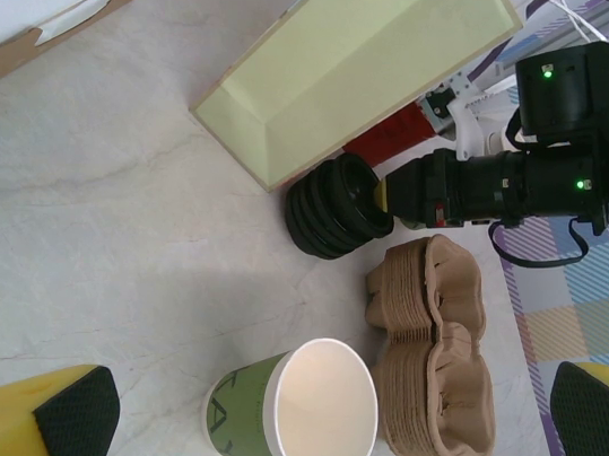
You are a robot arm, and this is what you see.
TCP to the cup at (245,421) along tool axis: 12.3 centimeters.
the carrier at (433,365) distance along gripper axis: 22.1 centimeters.
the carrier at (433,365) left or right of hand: Right.
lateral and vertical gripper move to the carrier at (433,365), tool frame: Right 8.9 centimeters, then down 21.0 centimeters.
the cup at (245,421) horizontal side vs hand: Left.
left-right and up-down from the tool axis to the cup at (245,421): Left 5.3 centimeters, then down 16.1 centimeters.
